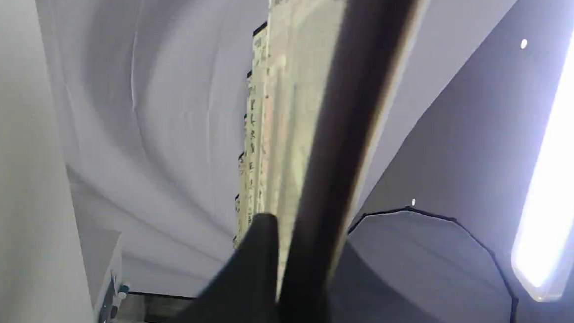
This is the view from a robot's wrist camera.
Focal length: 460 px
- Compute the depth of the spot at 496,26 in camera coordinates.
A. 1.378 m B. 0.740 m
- A
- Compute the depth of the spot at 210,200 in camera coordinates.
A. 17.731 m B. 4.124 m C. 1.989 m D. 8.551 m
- C
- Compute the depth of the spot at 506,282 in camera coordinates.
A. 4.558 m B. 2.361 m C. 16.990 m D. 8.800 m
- B
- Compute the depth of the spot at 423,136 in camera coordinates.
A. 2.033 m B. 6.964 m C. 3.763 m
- A
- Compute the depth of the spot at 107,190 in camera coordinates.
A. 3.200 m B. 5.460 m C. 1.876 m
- C
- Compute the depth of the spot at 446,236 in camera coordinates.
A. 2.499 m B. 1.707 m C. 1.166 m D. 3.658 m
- A
